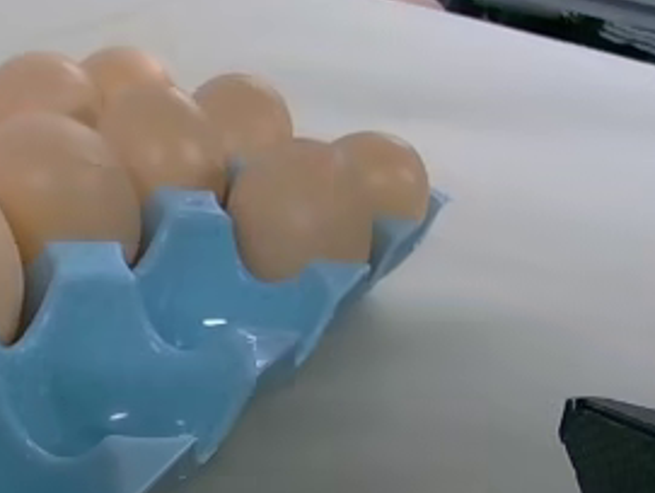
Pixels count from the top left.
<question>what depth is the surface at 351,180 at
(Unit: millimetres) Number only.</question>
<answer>271</answer>
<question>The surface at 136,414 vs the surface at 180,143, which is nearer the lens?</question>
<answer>surface at 136,414</answer>
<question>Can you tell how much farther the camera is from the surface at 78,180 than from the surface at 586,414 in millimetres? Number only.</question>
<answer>119</answer>
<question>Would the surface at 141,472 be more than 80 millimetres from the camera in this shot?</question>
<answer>Yes.</answer>
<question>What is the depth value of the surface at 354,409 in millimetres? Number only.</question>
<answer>253</answer>
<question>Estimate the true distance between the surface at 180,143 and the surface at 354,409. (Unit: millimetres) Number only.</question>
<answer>87</answer>
